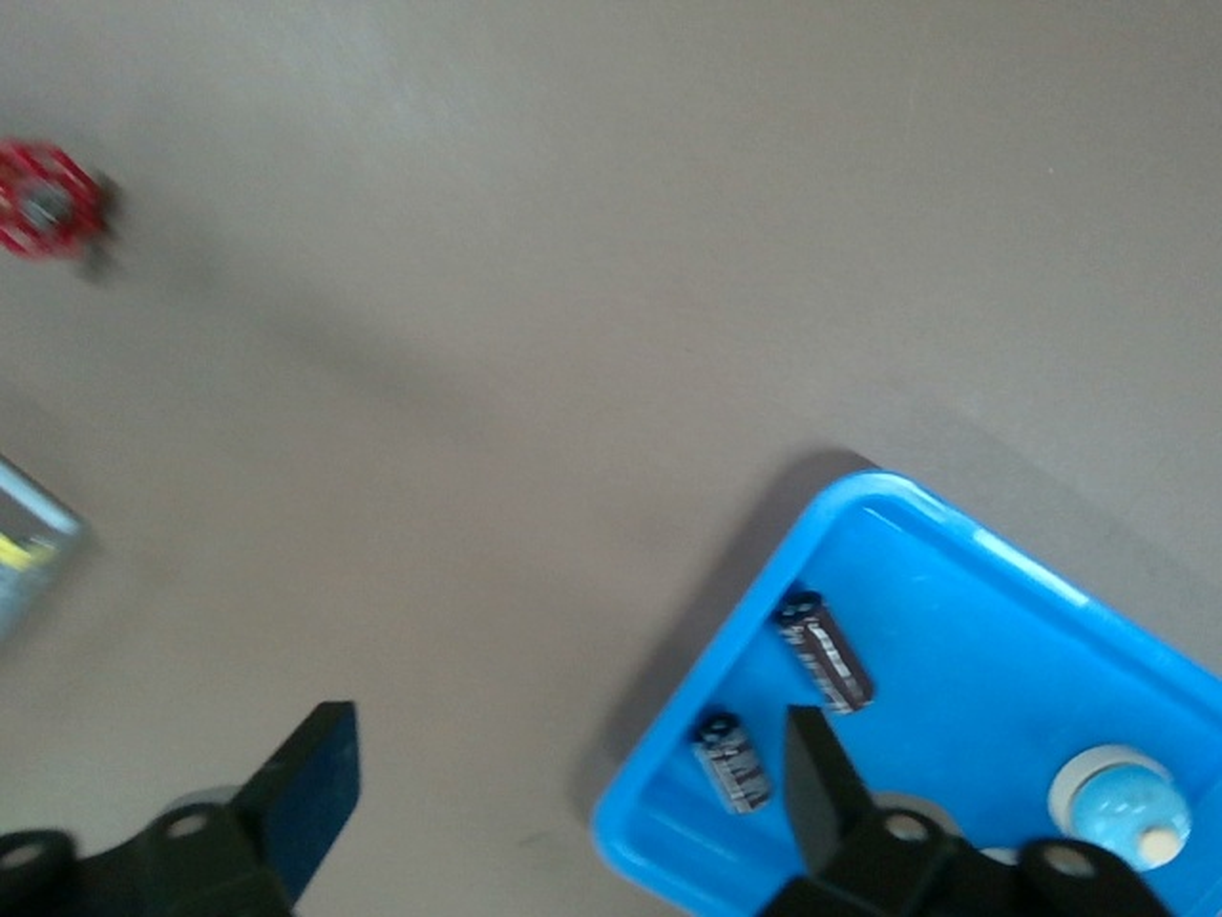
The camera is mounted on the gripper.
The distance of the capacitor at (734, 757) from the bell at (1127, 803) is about 21.1 centimetres.
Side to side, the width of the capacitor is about 2.7 centimetres.
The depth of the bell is 39.0 centimetres.
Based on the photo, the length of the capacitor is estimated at 5.2 centimetres.
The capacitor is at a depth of 38.8 centimetres.
